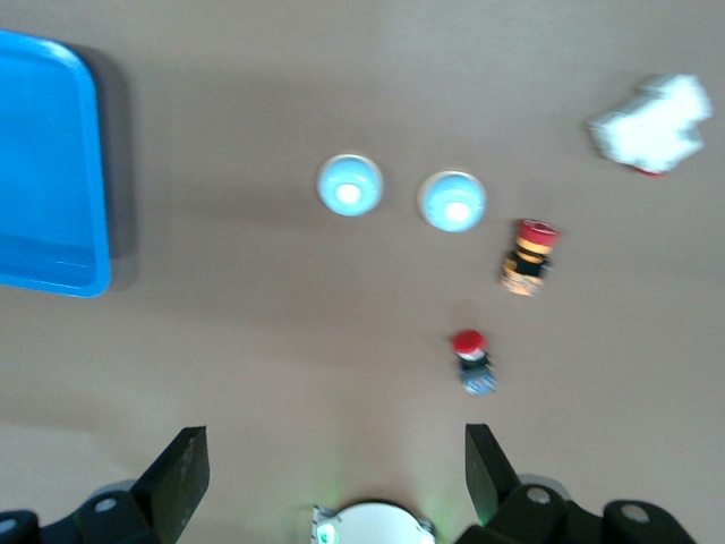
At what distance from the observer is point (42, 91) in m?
0.426

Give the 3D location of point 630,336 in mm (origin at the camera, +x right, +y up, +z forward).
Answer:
(322, -76, 529)

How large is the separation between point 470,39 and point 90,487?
82.5 cm

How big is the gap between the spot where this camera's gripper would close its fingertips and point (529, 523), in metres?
0.084

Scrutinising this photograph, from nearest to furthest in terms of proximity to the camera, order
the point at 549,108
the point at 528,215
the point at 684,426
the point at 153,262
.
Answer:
the point at 549,108, the point at 528,215, the point at 153,262, the point at 684,426

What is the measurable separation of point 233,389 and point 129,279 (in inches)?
7.65

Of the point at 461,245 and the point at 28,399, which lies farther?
the point at 28,399

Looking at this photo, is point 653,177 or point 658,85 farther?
point 653,177

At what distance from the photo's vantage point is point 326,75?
0.416 meters

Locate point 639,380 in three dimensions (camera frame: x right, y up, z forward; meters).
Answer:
(0.352, -0.137, 0.557)

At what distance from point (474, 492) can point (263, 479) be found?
2.009 ft

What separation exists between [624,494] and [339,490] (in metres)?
0.429

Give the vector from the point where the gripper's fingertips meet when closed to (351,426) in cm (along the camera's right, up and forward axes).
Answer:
(-0.8, -15.3, 44.6)

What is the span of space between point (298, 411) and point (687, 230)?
516mm

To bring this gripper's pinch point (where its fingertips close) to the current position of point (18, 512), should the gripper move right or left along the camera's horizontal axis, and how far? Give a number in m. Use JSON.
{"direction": "left", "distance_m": 0.070}

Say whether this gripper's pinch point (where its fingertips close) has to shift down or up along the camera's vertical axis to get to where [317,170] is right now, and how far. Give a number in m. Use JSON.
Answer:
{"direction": "up", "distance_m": 0.167}

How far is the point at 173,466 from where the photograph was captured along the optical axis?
123mm

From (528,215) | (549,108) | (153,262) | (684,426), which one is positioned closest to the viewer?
(549,108)

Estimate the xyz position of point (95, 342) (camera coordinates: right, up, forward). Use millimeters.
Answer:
(-349, -89, 562)

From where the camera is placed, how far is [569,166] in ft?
1.458

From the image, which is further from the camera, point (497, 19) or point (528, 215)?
point (528, 215)

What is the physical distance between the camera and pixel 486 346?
544 mm

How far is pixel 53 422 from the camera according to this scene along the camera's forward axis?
62.8 cm

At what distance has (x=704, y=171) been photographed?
44.1 centimetres

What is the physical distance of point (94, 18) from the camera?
0.401 m

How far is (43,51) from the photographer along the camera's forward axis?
1.262 ft

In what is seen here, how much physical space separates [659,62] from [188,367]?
621 mm
